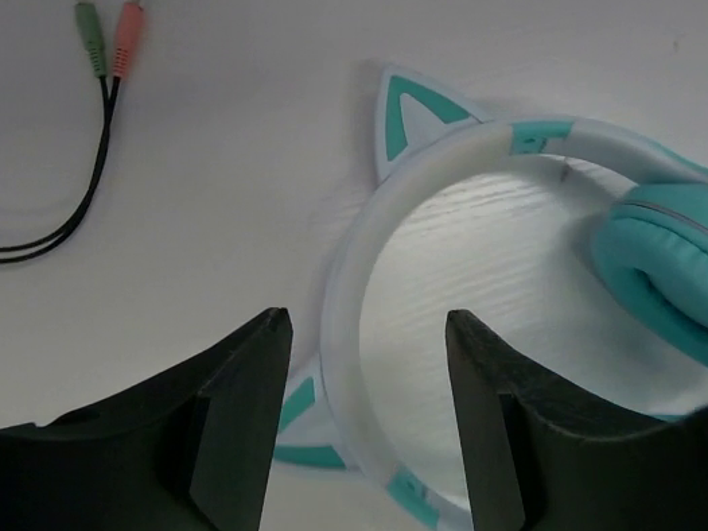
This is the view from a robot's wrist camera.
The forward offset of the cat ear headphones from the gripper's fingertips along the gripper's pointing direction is 1.1 inches.
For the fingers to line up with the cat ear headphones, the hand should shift 4.3 inches right.
